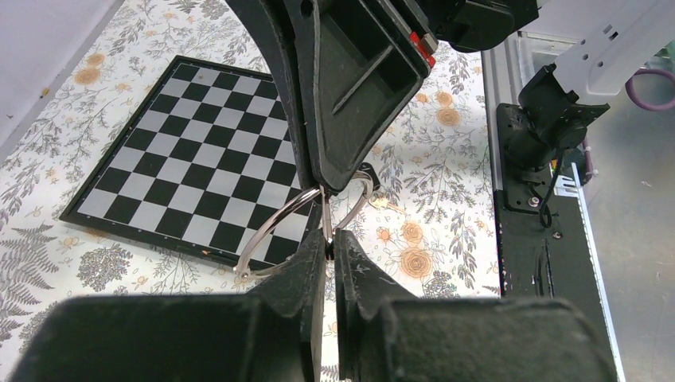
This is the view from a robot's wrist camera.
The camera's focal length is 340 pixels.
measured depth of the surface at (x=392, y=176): 50.2cm
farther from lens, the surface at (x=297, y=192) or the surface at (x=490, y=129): The surface at (x=490, y=129)
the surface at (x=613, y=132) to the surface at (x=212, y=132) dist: 64.2cm
